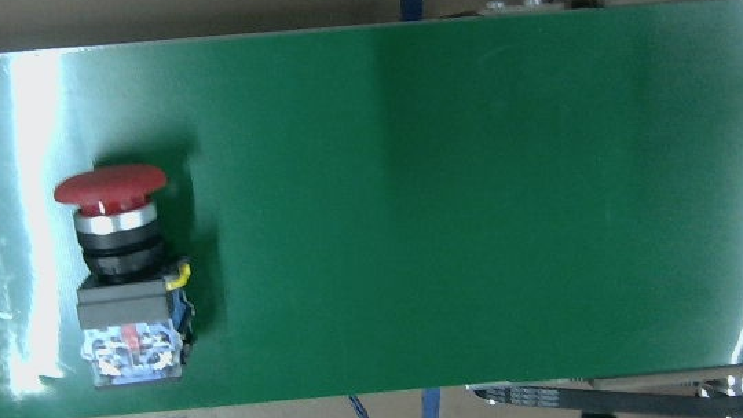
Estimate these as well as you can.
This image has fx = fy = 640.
Lengthwise, the red button @ (117, 189) comes in at around 39 mm.
